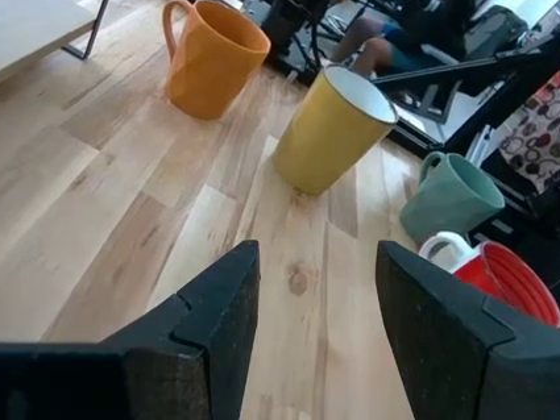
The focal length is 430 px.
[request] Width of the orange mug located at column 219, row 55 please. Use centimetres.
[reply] About 11.5 centimetres.
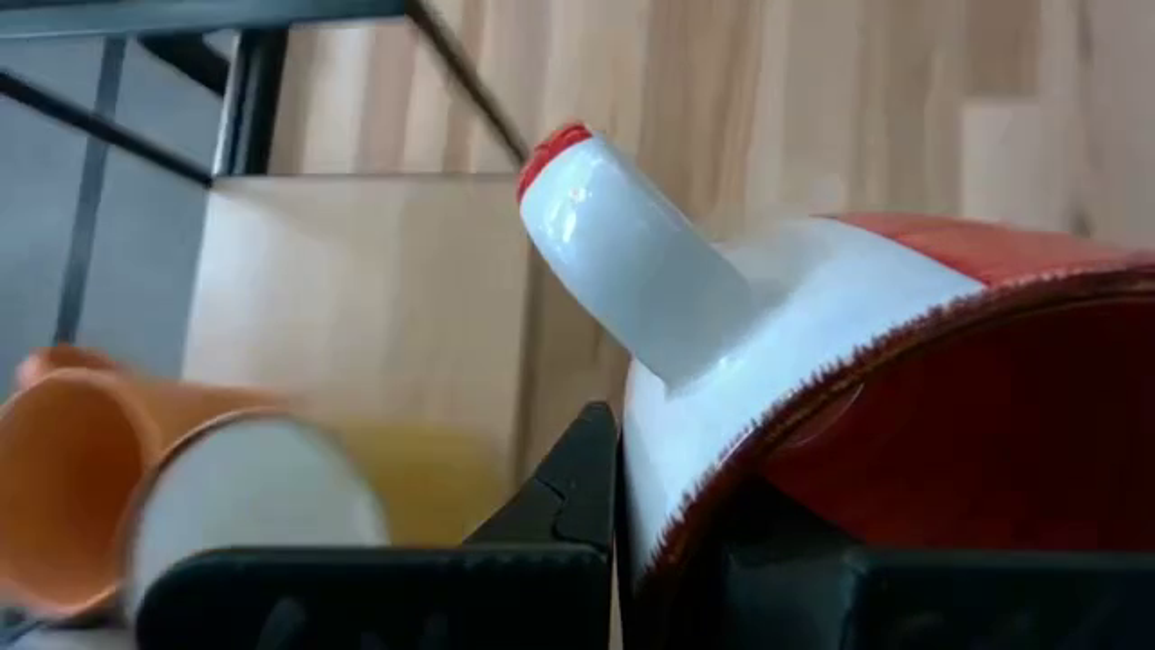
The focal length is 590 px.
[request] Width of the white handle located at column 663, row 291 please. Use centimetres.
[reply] About 1.5 centimetres.
